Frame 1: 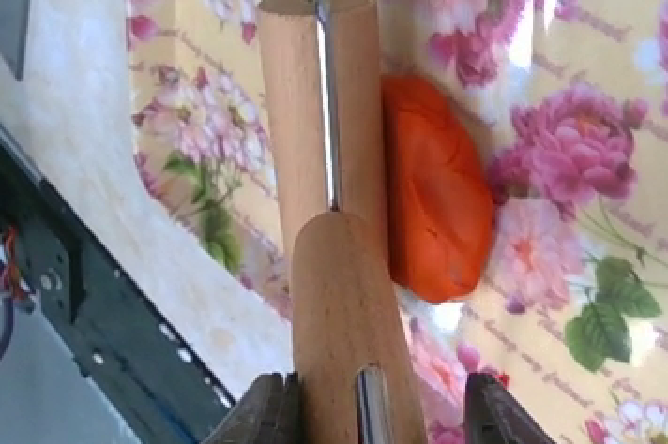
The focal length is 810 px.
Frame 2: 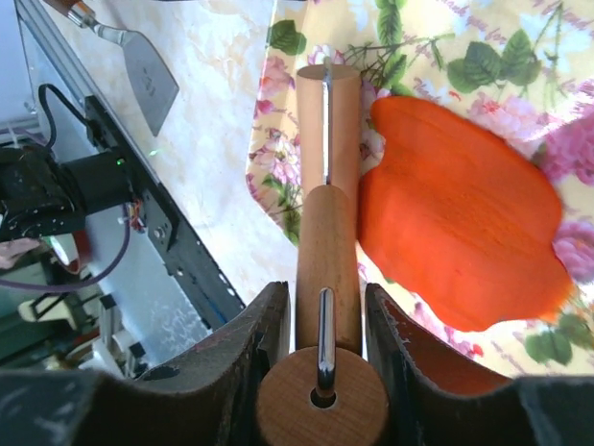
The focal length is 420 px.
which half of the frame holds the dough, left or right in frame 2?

right

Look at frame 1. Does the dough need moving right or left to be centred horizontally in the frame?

left

